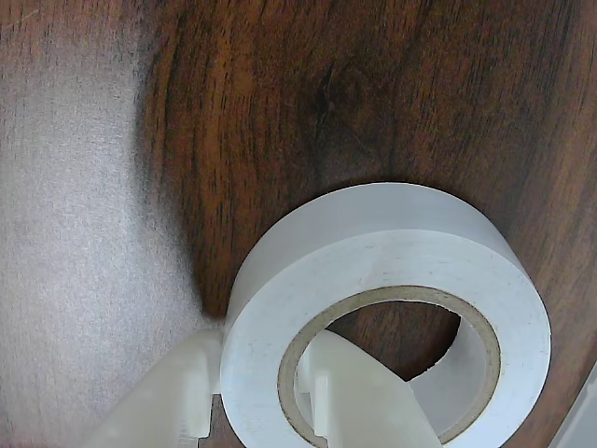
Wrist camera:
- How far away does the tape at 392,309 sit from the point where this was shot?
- 113 millimetres
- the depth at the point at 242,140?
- 89 millimetres
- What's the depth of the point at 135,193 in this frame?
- 95 millimetres
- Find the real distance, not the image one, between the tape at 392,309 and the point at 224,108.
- 116 millimetres
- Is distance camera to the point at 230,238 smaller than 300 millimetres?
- yes
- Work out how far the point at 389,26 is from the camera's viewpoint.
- 79 millimetres
